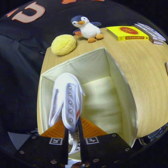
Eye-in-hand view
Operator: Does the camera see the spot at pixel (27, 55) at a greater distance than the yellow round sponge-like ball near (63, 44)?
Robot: Yes.
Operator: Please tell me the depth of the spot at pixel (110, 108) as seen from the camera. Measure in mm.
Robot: Approx. 246 mm.
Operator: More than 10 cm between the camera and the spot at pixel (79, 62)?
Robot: Yes.
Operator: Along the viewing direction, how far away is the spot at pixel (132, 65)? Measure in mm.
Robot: Approx. 277 mm.
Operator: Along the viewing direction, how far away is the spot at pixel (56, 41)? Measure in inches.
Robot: Approx. 13.3 in.
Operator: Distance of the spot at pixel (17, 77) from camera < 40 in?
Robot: Yes.
